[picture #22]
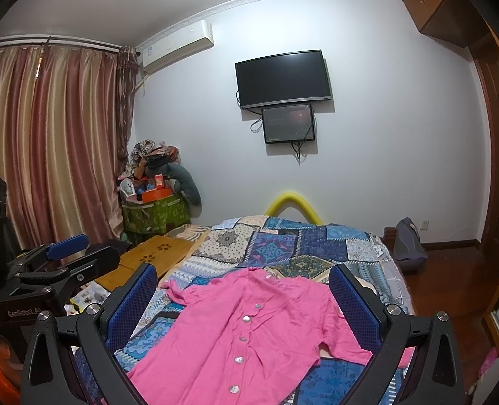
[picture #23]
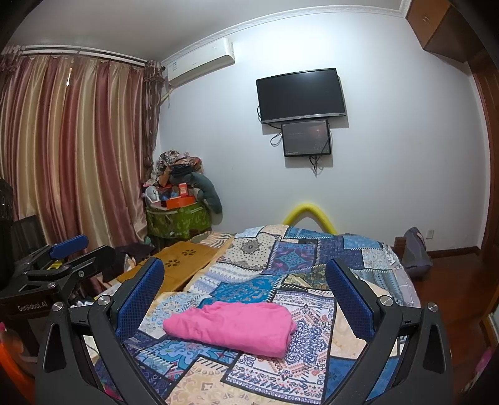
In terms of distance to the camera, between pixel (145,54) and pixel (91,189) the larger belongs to pixel (145,54).
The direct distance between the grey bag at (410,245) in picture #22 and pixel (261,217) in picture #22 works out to one hundred sixteen centimetres.
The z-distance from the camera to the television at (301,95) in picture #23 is one hundred thirty-seven centimetres.
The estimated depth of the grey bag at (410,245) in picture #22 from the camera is one hundred fifteen centimetres.
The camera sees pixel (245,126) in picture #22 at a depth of one hundred sixty-eight centimetres.
